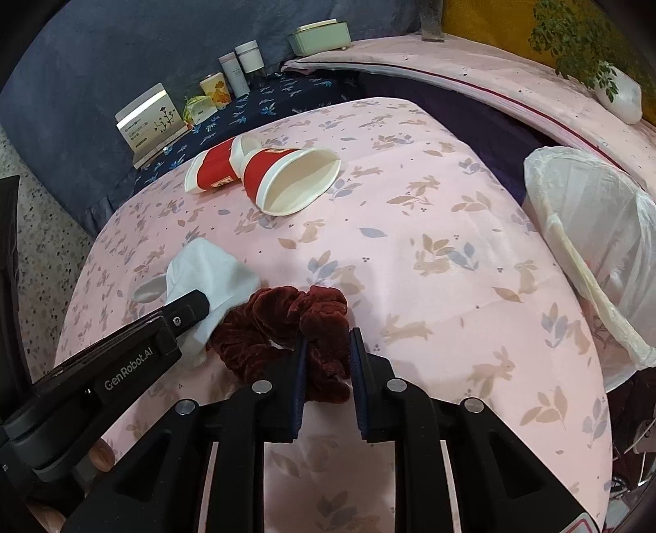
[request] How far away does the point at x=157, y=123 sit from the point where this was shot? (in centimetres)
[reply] 60 cm
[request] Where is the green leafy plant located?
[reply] The green leafy plant is in a white pot at the upper right, on the pale pink surface beside the yellow backdrop.
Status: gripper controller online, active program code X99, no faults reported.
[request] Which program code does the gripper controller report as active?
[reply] X99
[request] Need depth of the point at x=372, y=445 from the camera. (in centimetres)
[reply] 11 cm
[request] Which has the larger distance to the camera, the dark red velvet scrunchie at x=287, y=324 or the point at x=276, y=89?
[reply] the point at x=276, y=89
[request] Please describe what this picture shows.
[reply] A black gripper reaches towards a dark red scrunchie on a table with a pink leaf-patterned cover, with two red and white paper cups, a white cloth-like item and a lined waste bin nearby.
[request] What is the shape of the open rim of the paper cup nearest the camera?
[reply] Round, appearing oval
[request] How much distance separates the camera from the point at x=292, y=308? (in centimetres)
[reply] 12 cm
